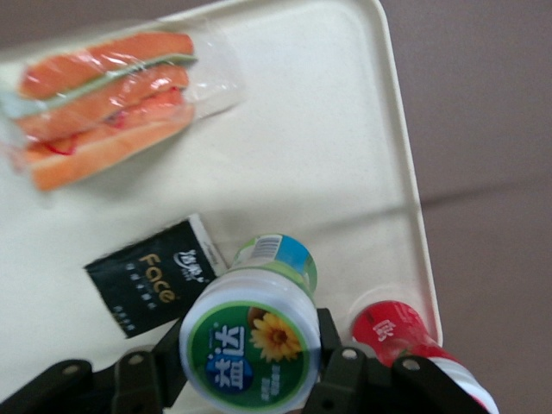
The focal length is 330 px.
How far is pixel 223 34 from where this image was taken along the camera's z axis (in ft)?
0.654

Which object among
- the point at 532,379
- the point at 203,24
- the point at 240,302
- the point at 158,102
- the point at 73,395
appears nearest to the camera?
the point at 73,395

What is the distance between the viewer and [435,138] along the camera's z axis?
213mm

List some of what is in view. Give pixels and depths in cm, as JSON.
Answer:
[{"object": "green gum", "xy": [250, 341], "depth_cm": 12.1}, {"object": "black packet", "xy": [151, 276], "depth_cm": 19.9}, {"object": "tray", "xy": [319, 155], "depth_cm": 21.4}, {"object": "wrapped sandwich", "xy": [103, 95], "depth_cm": 13.5}, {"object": "red-lidded bottle", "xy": [392, 332], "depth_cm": 20.2}]

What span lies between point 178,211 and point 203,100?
0.242 ft

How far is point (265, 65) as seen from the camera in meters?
0.203

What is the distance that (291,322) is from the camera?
0.119 m

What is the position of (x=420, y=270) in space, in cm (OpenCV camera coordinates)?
(9.6, 4.3, 22.7)

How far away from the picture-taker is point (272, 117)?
20.9 cm

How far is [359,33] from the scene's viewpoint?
19.9 centimetres

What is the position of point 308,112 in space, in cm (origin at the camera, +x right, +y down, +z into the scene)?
(1.8, -6.0, 20.9)

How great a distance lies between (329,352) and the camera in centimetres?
11.2

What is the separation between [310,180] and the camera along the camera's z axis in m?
0.217

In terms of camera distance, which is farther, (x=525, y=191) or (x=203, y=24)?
(x=525, y=191)

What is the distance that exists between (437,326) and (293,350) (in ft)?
0.515

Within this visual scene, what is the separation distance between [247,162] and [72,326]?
17.4 centimetres

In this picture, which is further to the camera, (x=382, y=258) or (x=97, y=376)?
(x=382, y=258)
